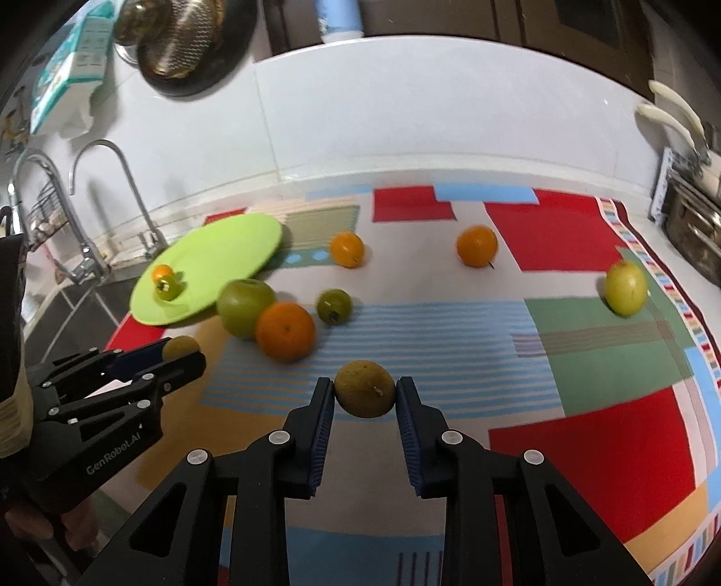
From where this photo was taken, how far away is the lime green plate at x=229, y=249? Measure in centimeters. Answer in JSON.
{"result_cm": 32.9}
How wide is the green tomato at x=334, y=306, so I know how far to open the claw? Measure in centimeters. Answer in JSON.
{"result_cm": 2.7}
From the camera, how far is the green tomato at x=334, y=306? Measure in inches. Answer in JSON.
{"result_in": 8.0}
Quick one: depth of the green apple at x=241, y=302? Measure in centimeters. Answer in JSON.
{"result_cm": 18.9}
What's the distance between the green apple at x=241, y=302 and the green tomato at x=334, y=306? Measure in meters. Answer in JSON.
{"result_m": 0.069}
